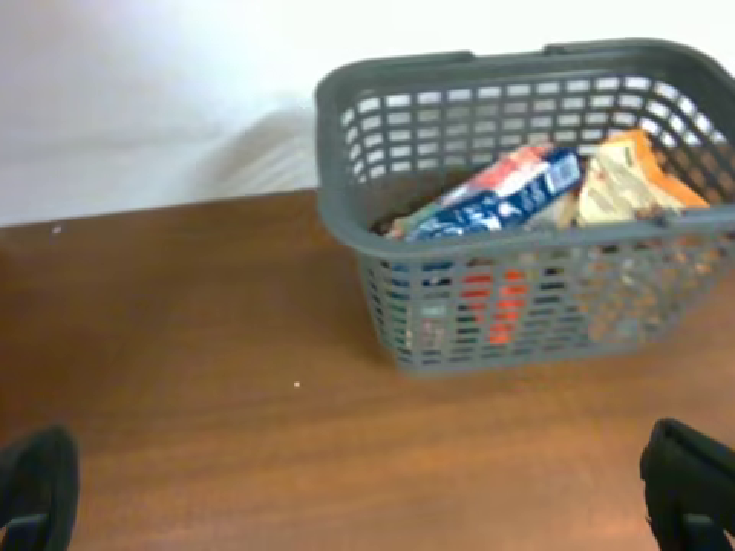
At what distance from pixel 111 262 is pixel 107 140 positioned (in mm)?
181

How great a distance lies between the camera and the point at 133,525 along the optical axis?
51.7 cm

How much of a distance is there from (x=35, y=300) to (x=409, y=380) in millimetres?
545

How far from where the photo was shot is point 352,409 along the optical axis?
0.586 m

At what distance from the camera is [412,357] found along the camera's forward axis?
1.811ft

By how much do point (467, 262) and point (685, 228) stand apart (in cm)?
16.6

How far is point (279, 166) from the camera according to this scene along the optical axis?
2.670 ft

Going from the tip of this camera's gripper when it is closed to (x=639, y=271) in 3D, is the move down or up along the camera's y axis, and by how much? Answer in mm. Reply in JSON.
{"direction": "up", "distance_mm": 37}

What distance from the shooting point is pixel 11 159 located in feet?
2.467

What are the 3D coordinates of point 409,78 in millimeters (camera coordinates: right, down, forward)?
(48, -223, 561)

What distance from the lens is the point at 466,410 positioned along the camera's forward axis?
0.574m

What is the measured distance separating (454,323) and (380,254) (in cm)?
15.4

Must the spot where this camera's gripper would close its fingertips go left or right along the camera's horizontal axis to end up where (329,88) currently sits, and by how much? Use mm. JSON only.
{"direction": "left", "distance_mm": 43}

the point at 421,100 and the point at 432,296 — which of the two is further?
the point at 421,100

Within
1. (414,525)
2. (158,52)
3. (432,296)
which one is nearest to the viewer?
(432,296)

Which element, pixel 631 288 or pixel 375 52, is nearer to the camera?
pixel 631 288

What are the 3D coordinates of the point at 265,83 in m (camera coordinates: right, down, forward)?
(-0.143, -0.271, 0.708)

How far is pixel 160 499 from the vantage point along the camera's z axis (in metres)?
0.534

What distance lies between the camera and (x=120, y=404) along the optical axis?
60.9cm

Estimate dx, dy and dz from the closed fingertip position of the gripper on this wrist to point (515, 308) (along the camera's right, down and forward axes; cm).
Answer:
(13.6, -0.3, 37.0)

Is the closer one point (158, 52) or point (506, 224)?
point (506, 224)

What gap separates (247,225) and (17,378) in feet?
1.187

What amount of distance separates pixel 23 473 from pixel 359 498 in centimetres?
50.4

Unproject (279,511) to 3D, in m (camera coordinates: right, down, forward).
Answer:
(-0.090, 0.245, 0.517)

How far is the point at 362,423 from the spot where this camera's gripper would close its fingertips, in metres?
0.498

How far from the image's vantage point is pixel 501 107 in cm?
59.5

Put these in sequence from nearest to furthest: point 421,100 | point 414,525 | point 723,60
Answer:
point 414,525 < point 421,100 < point 723,60
